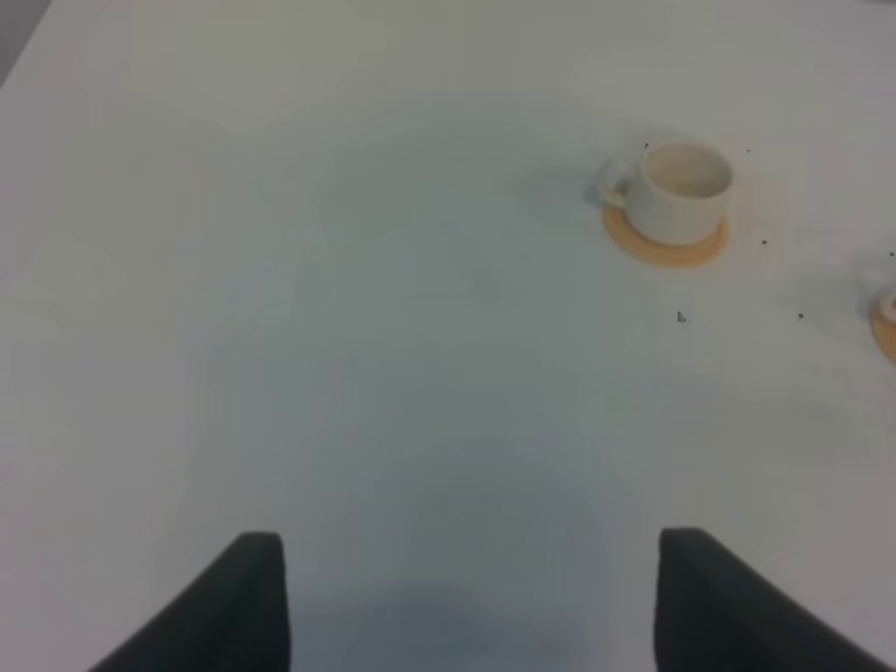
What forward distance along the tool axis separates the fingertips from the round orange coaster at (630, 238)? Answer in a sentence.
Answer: Along where the gripper points, the separation between its tips and the round orange coaster at (630, 238) is 38 centimeters.
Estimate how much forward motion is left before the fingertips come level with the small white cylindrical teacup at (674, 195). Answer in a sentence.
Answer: The fingertips would draw even with the small white cylindrical teacup at (674, 195) after a forward move of 35 centimeters.
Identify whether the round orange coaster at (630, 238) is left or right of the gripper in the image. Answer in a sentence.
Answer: Relative to the end effector, the round orange coaster at (630, 238) falls on the right.
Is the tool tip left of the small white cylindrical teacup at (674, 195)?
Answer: yes
